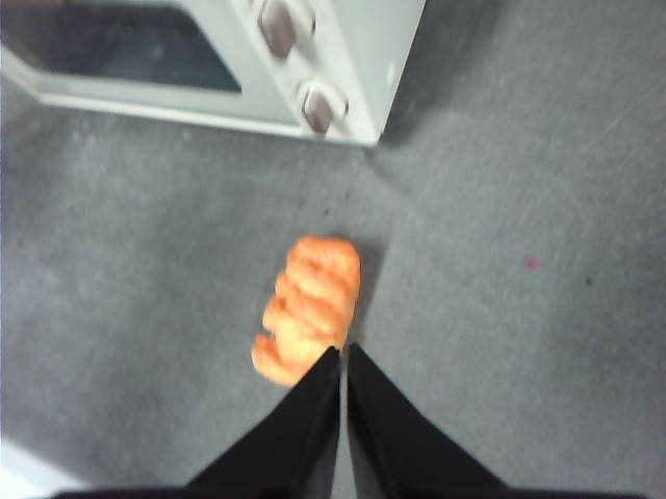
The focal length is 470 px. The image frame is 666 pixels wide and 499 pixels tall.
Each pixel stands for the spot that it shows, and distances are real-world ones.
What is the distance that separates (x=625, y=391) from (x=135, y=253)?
0.39m

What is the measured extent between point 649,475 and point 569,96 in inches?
10.62

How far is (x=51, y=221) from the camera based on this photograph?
0.46m

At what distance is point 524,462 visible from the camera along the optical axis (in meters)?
0.29

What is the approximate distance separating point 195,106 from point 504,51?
269mm

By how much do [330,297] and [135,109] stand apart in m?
0.28

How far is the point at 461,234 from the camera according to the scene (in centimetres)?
35.0

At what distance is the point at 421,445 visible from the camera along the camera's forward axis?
7.6 cm

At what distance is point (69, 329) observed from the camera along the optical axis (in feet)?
1.32

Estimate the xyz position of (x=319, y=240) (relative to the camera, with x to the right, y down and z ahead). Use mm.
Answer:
(-16, -6, 344)

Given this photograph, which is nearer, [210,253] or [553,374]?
[553,374]

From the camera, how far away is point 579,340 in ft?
1.00

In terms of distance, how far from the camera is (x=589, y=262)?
1.053 feet

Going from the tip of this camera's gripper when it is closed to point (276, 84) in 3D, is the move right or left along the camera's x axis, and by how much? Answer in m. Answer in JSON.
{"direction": "left", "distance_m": 0.047}

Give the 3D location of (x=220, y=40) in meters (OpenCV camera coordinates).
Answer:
(-0.078, -0.134, 0.303)

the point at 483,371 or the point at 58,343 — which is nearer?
the point at 483,371

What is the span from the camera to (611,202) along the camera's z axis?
0.33 metres

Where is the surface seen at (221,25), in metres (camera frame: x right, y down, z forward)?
(-0.074, -0.137, 0.289)

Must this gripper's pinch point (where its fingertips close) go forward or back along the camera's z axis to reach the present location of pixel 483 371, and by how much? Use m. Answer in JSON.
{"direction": "forward", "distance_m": 0.189}

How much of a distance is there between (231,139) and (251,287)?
0.15m

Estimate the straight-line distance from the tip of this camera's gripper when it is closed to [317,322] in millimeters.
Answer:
194

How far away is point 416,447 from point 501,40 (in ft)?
1.35

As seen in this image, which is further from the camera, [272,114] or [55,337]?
[55,337]

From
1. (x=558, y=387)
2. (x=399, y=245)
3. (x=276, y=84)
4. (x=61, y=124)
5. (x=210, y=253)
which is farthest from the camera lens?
(x=61, y=124)

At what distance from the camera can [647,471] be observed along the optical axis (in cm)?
27.1

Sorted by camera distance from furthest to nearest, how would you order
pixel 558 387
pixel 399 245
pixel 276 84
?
pixel 399 245 > pixel 276 84 > pixel 558 387

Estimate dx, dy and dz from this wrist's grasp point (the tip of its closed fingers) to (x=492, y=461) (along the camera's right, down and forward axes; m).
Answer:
(0.093, 0.103, 0.169)
